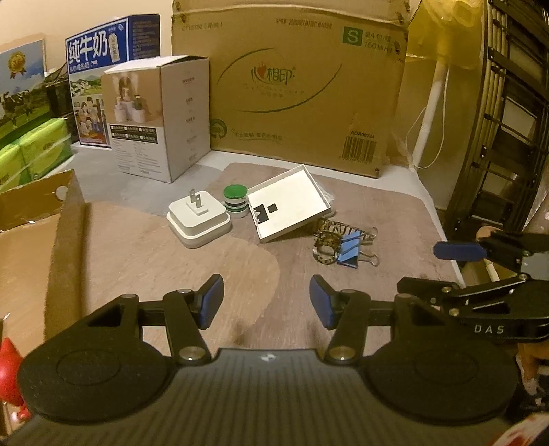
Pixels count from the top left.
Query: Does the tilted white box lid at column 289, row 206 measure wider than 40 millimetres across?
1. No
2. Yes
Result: 2.
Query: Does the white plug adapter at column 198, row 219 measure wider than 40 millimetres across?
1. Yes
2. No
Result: 1.
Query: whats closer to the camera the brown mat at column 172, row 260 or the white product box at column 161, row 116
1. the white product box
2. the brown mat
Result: 2.
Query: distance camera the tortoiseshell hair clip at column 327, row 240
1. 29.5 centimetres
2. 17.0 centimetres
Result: 1.
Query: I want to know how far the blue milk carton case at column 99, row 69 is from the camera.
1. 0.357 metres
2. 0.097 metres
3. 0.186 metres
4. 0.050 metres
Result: 1.
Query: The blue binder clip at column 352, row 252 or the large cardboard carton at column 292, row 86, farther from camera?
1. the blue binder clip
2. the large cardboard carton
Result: 2.
